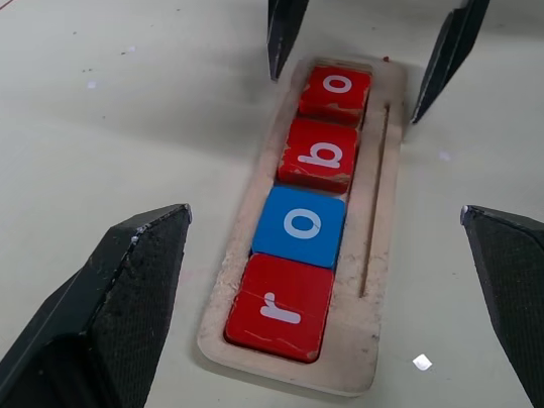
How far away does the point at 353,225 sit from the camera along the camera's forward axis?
0.154m

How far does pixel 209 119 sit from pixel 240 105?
0.018m

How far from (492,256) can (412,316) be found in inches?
2.23

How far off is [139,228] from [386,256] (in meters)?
0.098

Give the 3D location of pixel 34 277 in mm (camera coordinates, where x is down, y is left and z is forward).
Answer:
(27, 87, 150)

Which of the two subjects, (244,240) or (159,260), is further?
(244,240)

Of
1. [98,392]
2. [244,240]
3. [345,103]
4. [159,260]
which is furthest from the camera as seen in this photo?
[345,103]

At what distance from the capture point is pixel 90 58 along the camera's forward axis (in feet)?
0.740

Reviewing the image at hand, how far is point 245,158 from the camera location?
0.182 meters

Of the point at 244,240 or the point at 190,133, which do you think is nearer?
the point at 244,240

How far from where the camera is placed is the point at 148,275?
79mm

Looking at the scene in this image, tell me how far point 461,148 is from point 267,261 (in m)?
0.108

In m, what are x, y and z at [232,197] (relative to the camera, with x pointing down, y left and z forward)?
(-0.003, 0.016, 0.170)

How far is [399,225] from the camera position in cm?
15.8

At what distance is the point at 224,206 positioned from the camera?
0.550 ft

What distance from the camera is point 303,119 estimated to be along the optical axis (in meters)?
0.182

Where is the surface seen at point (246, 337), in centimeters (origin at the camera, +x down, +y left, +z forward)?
(4.2, 0.8, 12.7)

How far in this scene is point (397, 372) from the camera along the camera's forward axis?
0.128 metres

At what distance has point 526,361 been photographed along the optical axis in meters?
0.075

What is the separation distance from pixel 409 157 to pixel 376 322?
8.1cm

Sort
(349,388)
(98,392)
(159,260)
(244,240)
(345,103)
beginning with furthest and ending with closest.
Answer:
(345,103)
(244,240)
(349,388)
(159,260)
(98,392)

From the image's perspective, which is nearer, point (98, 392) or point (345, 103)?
point (98, 392)
